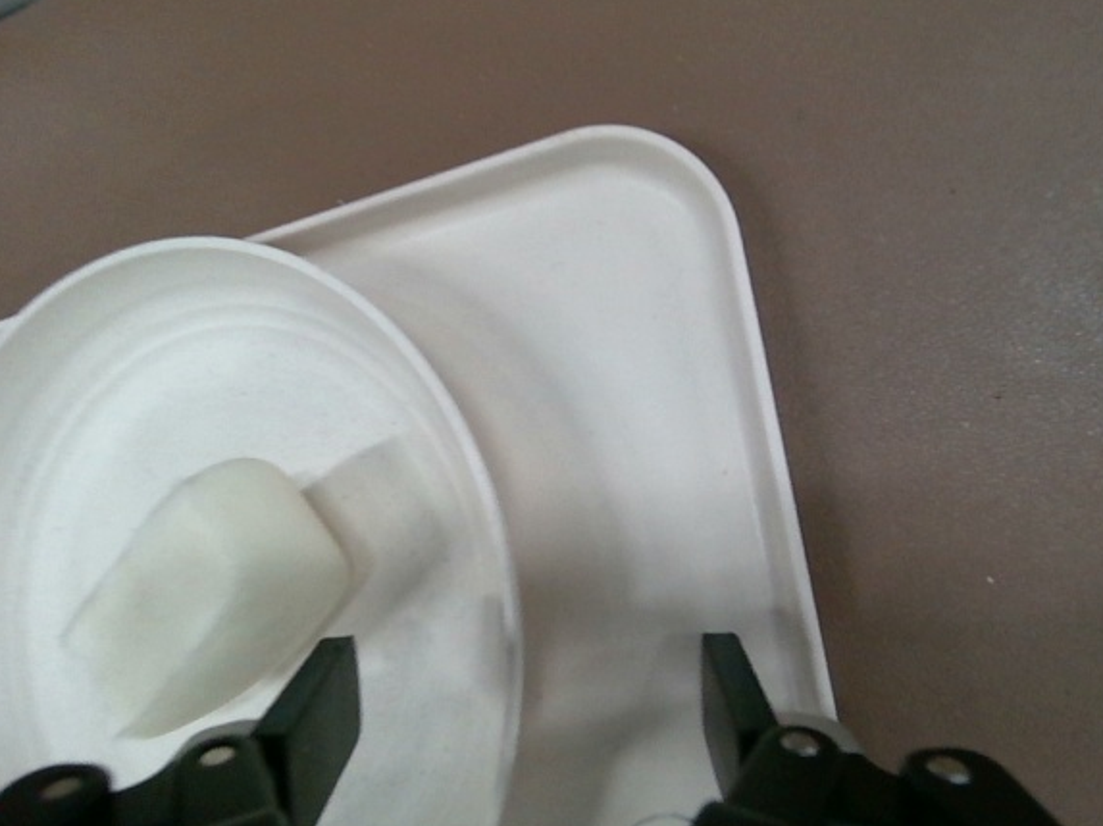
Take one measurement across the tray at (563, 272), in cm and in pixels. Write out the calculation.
Actual size ≈ 14.9 cm
Edges: (470, 166), (712, 772)
Size in pixels = sqrt((712 - 470)^2 + (772 - 166)^2) = 653 px
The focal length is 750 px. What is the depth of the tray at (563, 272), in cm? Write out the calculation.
Depth = focal length * actual size / size in pixels = 750 * 14.9 / 653 = 17.1 cm
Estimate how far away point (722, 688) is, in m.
0.13
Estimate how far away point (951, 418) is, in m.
0.15
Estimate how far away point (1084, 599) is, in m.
0.14
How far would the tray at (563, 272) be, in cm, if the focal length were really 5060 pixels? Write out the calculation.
Depth = focal length * actual size / size in pixels = 5060 * 14.9 / 653 = 115.5 cm
